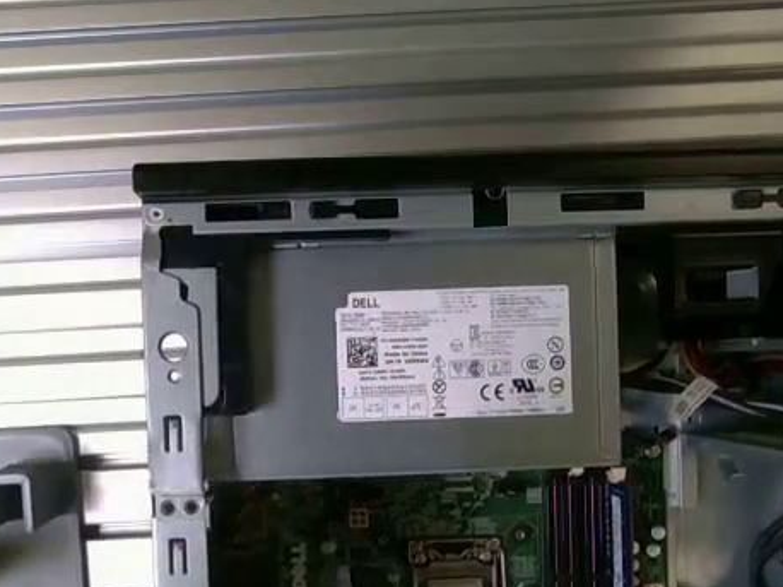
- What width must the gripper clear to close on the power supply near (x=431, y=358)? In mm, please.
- The power supply near (x=431, y=358): about 78 mm.
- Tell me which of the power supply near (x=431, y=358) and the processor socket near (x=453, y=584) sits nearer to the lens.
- The power supply, it seems.
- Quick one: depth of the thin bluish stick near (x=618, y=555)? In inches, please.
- 13.7 in.
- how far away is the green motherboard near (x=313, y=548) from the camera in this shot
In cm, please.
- Approximately 36.7 cm.
